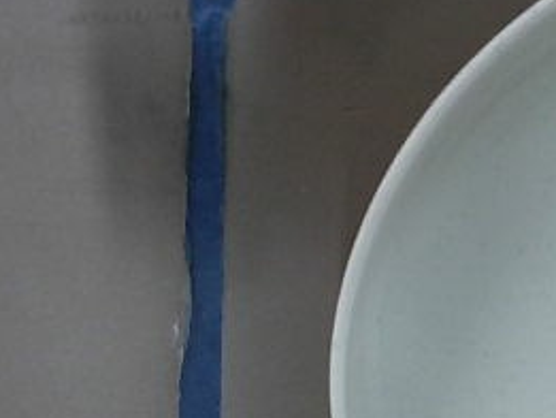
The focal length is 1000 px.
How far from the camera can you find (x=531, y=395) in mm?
250

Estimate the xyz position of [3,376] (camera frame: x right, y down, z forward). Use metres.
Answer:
(-0.064, 0.039, 0.240)

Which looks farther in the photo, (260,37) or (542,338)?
(542,338)

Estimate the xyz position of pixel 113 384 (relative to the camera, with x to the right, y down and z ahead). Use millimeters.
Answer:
(-39, 42, 242)

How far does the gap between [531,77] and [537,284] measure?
0.051m

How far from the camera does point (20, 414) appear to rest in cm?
24.3

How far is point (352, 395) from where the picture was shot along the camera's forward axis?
8.50 inches

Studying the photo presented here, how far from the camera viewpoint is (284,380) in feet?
0.803

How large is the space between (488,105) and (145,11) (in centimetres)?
7.7

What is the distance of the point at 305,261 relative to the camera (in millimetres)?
234

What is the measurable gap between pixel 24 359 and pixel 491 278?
112 mm

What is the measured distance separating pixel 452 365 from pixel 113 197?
92mm

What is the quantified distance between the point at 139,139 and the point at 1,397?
72 mm

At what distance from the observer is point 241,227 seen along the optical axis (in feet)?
0.757

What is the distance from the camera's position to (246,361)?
242 mm

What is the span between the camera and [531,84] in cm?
22.4

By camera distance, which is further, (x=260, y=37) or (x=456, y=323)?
(x=456, y=323)

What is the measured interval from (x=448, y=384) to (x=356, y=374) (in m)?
0.039

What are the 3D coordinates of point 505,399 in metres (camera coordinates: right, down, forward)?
(0.058, 0.049, 0.249)

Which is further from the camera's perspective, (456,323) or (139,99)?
(456,323)

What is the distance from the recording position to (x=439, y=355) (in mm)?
245
